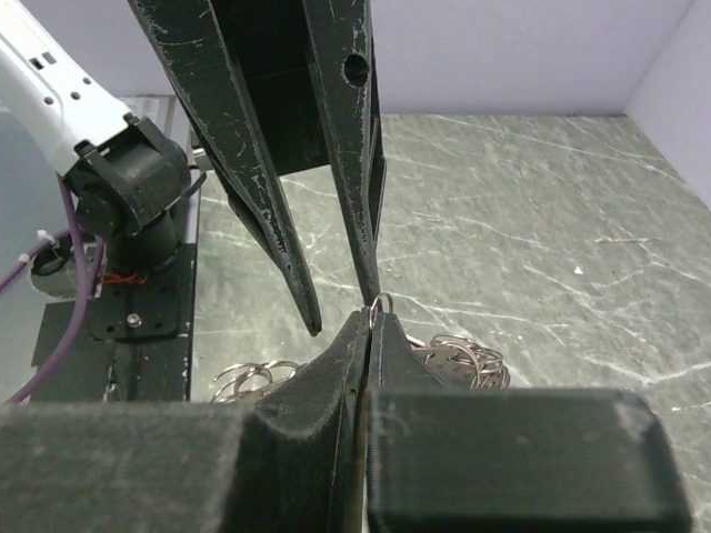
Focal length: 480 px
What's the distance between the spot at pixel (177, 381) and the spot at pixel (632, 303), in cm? 49.2 centimetres
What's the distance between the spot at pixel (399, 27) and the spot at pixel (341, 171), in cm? 59.1 centimetres
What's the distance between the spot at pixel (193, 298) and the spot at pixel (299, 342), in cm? 11.7 centimetres
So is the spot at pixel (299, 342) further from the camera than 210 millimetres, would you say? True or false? True
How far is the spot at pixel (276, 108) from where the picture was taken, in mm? 182 millimetres
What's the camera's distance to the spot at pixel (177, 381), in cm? 43.2 centimetres
